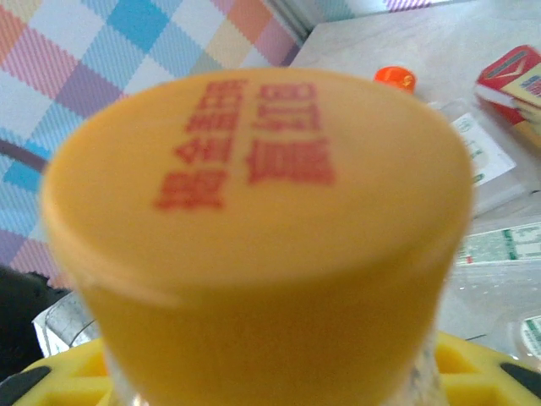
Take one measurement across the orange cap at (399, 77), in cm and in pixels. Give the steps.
Real size: about 4.9 cm
Edges: (379, 70), (415, 83)
Apparent size = sqrt((415 - 379)^2 + (83 - 70)^2) = 38 px
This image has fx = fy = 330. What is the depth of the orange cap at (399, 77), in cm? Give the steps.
Depth = focal length * real size / apparent size = 330 * 4.9 / 38 = 42.6 cm
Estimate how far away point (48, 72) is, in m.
0.583
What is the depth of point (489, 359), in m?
0.063
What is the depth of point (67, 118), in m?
0.620
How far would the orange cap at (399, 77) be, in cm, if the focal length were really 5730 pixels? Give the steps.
Depth = focal length * real size / apparent size = 5730 * 4.9 / 38 = 738.9 cm
